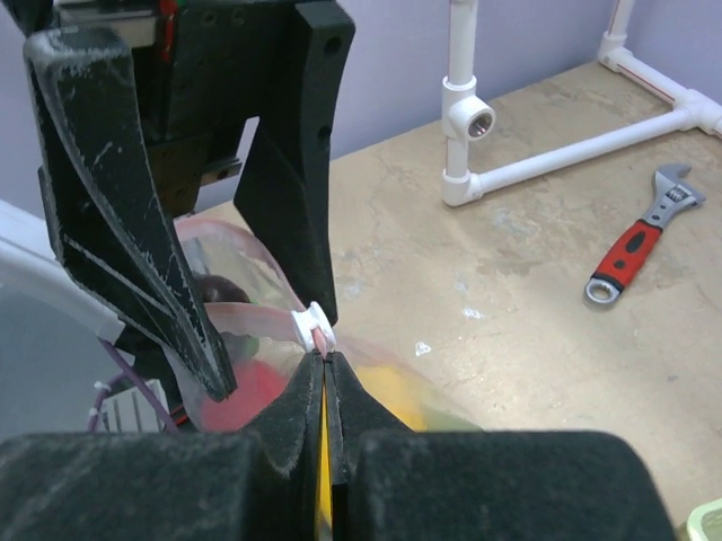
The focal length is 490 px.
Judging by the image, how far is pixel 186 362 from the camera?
0.168 metres

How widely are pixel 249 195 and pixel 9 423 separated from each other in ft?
1.571

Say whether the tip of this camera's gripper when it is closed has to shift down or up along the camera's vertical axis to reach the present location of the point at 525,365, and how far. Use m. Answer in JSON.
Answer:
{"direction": "down", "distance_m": 0.067}

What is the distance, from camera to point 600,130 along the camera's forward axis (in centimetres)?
71.4

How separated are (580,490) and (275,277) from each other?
0.178 meters

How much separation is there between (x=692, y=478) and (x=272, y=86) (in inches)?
18.18

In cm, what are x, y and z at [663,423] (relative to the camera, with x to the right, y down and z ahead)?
(27.1, 13.7, 45.1)

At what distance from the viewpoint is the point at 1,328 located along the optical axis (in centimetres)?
57.6

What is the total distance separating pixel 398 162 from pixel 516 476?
698 millimetres

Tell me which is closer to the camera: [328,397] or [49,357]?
[328,397]

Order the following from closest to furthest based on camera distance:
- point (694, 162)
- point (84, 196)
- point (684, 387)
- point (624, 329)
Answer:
point (84, 196), point (684, 387), point (624, 329), point (694, 162)

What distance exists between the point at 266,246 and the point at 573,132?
636mm

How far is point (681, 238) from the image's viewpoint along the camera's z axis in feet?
1.902

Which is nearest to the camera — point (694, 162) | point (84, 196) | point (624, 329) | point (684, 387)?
point (84, 196)

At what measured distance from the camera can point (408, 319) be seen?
1.781 ft

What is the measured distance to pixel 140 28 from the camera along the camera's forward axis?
0.133 metres

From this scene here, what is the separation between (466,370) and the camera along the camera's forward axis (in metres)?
0.500

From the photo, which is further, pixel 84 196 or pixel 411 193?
pixel 411 193

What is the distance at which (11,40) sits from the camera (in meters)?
0.479

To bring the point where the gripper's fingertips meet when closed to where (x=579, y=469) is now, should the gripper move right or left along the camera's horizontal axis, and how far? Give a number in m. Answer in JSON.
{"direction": "right", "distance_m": 0.026}

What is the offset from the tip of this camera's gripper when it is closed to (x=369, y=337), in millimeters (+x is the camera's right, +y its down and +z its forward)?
(19, 45, 385)

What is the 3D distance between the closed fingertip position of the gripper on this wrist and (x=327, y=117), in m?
0.088

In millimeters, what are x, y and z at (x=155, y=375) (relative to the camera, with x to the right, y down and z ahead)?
(-187, 95, 430)

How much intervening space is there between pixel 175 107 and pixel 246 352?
0.092 meters

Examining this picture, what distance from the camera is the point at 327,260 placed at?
0.634 feet

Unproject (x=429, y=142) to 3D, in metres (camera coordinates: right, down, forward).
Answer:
(0.099, -0.188, 0.731)

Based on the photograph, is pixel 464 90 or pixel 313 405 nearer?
pixel 313 405
